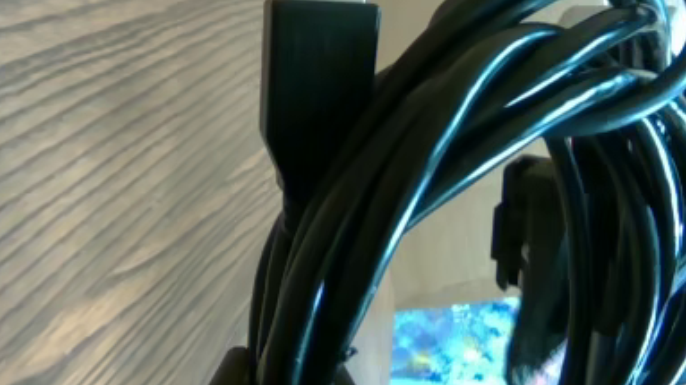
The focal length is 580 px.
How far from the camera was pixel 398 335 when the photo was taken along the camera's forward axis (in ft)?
3.904

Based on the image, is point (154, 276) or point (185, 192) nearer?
point (154, 276)

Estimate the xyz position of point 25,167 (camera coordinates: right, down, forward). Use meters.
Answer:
(-0.098, -0.008, 0.171)

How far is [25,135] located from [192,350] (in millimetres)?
131

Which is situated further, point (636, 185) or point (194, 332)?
point (194, 332)

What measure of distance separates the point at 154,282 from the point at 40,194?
75 millimetres

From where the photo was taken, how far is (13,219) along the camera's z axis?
0.162 m

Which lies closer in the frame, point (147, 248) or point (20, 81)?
point (20, 81)

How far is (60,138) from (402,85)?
141mm

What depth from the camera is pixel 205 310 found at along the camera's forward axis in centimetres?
28.2

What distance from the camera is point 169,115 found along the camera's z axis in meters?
0.277

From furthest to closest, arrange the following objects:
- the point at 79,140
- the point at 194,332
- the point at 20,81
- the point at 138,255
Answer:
the point at 194,332 > the point at 138,255 > the point at 79,140 > the point at 20,81

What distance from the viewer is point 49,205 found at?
179mm

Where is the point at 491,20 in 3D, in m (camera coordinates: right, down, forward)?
(0.025, -0.029, 0.101)

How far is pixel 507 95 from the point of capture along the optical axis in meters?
0.093

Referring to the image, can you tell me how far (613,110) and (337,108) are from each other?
0.048m

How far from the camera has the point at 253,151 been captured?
39.7 cm

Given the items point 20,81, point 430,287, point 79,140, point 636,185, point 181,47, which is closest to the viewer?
point 636,185

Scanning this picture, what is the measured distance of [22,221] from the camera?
167 millimetres

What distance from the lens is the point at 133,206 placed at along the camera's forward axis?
9.10 inches

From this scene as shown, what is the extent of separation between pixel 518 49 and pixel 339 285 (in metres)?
0.047

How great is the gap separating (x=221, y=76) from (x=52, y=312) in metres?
0.216

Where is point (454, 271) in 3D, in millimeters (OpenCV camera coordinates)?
(203, 146, 1112)
